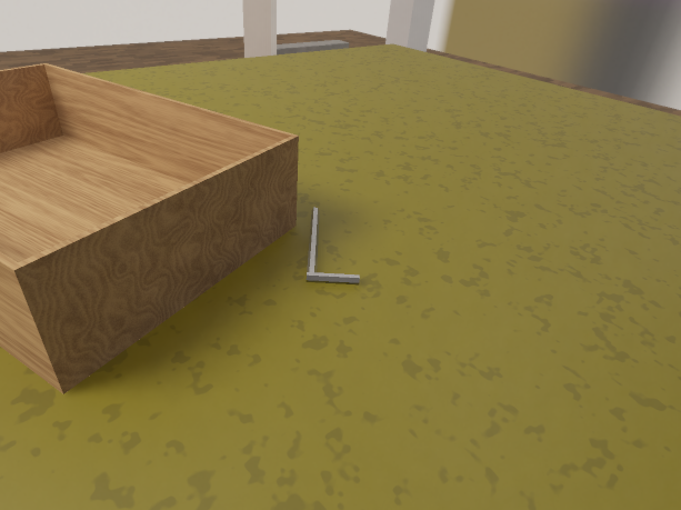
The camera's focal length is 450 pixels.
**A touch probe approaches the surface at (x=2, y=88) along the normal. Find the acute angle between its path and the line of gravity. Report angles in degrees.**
90

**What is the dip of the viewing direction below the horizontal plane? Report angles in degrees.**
35

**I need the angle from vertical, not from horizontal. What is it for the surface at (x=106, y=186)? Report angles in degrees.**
90

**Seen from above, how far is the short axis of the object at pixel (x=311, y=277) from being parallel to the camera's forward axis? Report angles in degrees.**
89

